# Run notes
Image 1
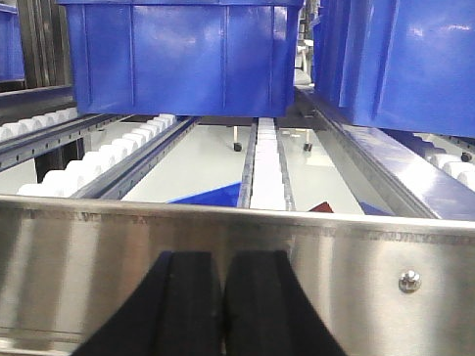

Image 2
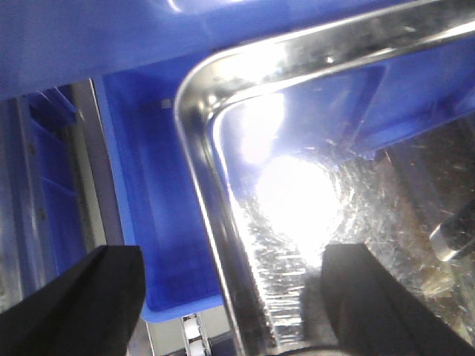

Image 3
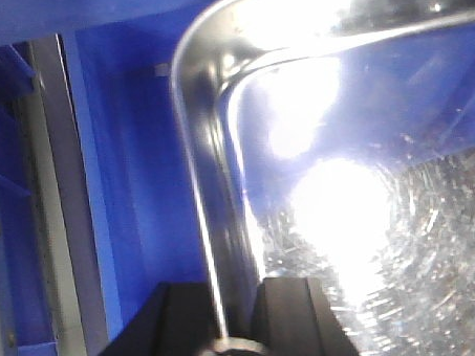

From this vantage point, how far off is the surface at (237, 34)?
5.8 inches
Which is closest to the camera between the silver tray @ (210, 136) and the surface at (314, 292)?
The surface at (314, 292)
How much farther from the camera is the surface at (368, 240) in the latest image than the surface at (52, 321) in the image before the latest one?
4.5 inches
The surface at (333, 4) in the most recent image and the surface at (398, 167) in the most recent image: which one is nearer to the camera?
The surface at (333, 4) in the most recent image
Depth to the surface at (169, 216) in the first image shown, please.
8.2 inches
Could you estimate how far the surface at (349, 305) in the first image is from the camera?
8.5 inches
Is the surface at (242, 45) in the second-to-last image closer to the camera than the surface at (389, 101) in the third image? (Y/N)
Y
